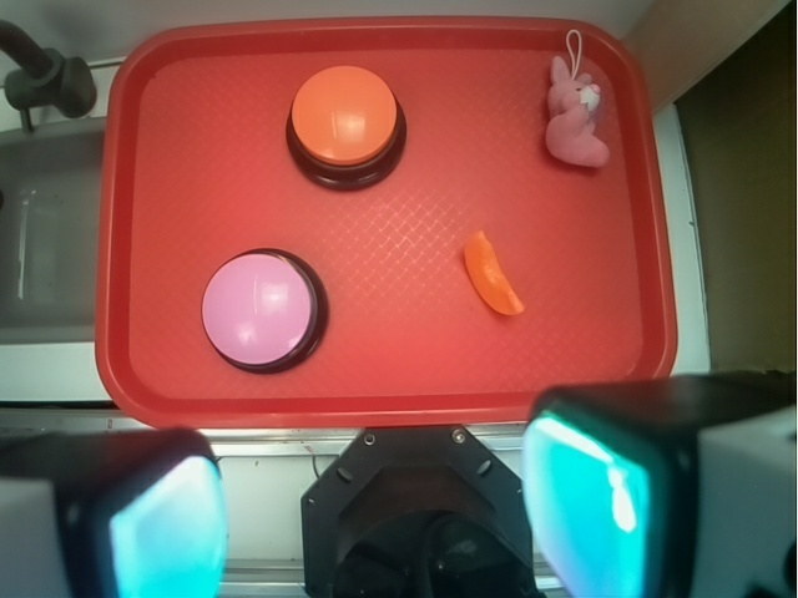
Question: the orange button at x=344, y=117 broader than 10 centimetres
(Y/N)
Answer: N

